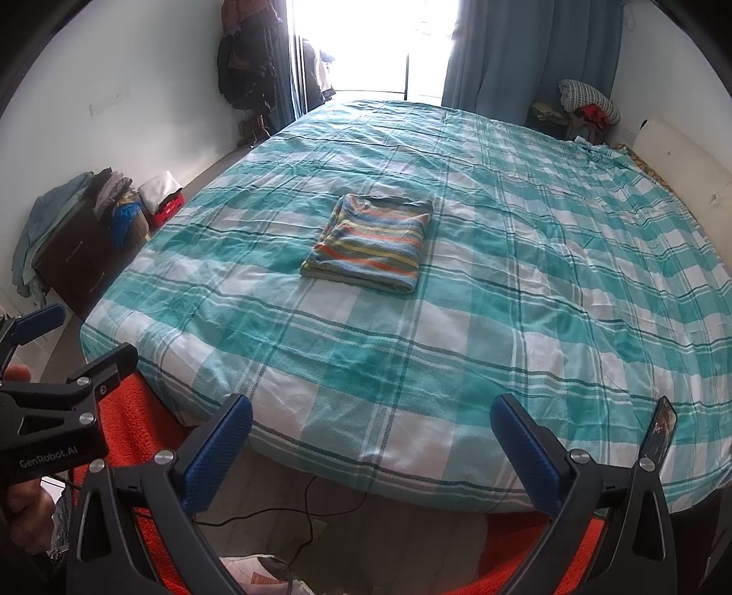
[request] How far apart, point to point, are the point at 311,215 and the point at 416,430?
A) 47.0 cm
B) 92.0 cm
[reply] A
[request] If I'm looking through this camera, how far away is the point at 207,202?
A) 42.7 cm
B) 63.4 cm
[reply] B
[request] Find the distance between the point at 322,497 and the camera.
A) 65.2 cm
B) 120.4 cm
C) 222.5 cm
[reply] A
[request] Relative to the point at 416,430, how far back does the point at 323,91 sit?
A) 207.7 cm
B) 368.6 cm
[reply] A
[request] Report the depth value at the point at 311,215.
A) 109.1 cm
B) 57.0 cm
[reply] B
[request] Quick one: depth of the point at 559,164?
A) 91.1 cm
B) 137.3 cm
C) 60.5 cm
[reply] A
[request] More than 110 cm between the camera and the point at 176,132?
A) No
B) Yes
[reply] B
